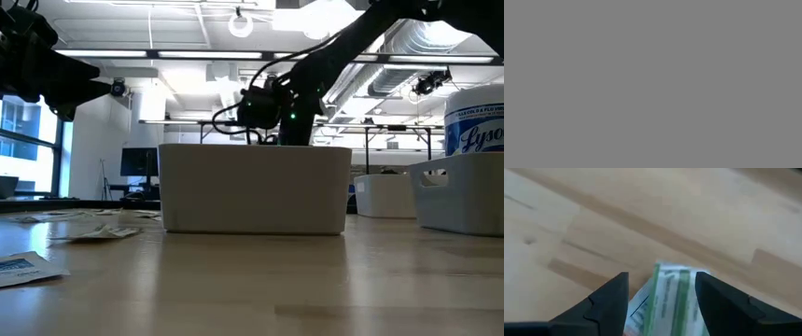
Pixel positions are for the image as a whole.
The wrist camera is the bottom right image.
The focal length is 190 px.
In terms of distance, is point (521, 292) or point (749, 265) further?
point (749, 265)

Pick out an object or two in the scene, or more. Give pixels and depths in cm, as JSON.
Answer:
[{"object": "green-striped packet", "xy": [672, 308], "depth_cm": 12.0}, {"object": "table", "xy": [703, 210], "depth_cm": 13.4}]

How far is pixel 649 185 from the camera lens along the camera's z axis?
131 millimetres

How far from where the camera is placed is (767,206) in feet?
0.466

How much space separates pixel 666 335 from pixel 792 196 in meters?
0.137

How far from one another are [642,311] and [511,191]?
0.112 metres

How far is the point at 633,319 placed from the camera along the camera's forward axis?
117 mm

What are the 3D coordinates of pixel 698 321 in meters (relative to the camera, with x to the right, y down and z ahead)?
(0.028, 0.043, 0.122)

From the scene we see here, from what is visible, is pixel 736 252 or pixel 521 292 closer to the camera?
pixel 521 292

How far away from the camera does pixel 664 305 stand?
0.120m

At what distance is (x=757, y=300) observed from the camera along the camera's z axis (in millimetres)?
72

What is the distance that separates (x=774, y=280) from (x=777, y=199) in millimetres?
59

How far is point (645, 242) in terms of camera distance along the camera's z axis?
0.412 ft

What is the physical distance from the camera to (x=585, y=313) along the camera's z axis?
62 mm

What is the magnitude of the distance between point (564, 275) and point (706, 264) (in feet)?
0.299

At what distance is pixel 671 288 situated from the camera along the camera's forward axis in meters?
0.122

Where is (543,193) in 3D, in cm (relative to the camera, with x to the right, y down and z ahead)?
(-7.1, -3.8, 12.0)

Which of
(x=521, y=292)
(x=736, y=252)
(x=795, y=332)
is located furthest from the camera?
(x=736, y=252)
